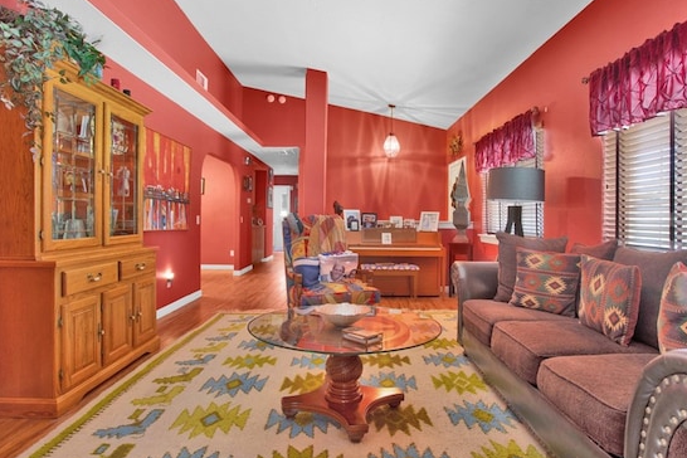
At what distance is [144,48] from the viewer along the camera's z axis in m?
3.04

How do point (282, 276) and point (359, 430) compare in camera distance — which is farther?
point (282, 276)

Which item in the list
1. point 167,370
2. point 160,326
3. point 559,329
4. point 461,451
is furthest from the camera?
point 160,326

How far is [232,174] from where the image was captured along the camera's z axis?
7.46m

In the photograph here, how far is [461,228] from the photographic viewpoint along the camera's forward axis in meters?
5.15

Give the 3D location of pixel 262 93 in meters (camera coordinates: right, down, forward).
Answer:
(-1.42, -2.37, 7.07)

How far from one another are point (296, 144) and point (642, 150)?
209 inches

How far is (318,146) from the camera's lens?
5.96 meters

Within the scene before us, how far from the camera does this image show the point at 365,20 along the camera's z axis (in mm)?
4015

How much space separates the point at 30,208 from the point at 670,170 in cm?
359

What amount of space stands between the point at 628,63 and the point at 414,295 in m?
3.29

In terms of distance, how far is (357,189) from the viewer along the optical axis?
7.14m

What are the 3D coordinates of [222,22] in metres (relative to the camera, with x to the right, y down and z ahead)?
(-1.42, -2.42, 4.76)

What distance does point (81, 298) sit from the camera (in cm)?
227

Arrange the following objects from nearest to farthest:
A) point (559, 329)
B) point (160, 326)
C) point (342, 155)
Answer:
1. point (559, 329)
2. point (160, 326)
3. point (342, 155)

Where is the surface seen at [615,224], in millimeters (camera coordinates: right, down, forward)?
(1966, -31, 2803)

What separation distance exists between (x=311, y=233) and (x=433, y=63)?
253cm

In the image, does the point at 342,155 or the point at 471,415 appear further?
the point at 342,155

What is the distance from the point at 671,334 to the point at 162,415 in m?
2.32

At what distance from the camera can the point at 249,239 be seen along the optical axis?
8.21 m

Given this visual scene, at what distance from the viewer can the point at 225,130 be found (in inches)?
234

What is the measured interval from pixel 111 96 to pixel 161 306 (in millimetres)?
2352
